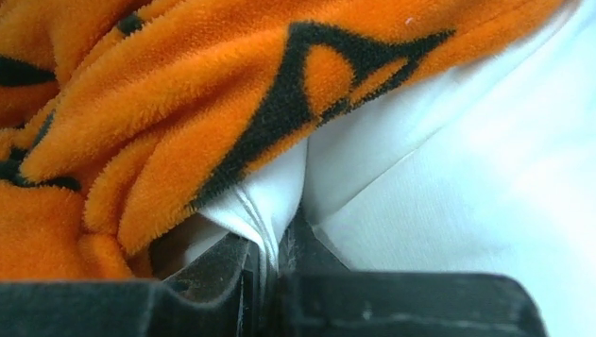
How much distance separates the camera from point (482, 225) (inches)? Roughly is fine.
approximately 5 in
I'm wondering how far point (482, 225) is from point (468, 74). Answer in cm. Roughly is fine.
approximately 5 cm
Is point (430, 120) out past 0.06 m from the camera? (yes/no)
yes
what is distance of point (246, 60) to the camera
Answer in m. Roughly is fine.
approximately 0.10 m
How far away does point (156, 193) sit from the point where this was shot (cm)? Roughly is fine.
approximately 10 cm
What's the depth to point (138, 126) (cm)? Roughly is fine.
approximately 10 cm
